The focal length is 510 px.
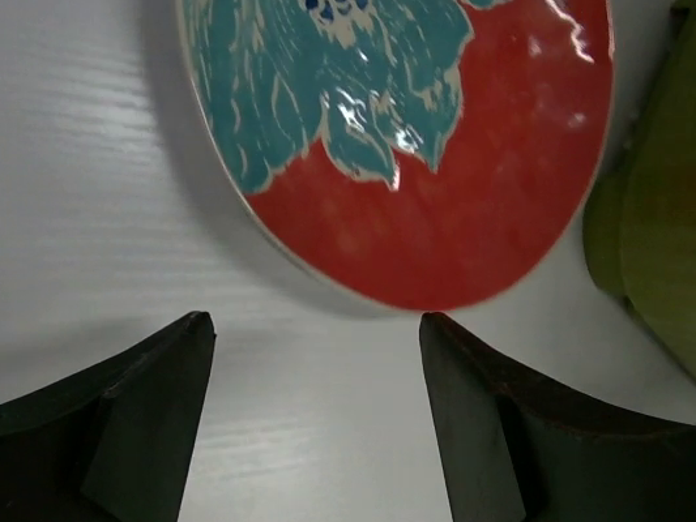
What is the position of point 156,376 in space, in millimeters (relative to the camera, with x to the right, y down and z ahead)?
(-39, 24, 103)

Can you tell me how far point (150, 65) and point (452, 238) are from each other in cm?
13.5

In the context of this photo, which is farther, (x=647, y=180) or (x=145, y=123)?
(x=647, y=180)

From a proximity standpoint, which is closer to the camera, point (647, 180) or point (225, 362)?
point (225, 362)

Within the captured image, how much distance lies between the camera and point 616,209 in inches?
10.90

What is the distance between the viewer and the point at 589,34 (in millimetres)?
248

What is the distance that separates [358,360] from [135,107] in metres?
0.129

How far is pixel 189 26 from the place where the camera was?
0.484ft

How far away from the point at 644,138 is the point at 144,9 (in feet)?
0.840

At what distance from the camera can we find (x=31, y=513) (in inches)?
2.41

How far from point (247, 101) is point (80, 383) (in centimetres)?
10.7

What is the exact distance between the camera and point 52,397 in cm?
8.3

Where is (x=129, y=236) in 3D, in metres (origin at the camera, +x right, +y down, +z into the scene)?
(-0.071, -0.008, 0.164)

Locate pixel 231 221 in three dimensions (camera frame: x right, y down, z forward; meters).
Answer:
(-0.042, -0.014, 0.182)

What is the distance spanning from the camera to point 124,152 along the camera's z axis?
0.530ft

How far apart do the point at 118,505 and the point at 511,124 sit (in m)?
0.220

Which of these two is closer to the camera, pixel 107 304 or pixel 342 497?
pixel 107 304

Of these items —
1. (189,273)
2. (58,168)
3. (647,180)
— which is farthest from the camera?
(647,180)

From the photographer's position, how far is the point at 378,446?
226 millimetres

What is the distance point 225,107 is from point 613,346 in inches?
10.88

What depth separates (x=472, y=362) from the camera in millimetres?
101

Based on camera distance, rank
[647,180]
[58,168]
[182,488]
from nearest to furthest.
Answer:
[182,488], [58,168], [647,180]

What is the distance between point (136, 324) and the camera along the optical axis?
0.168m
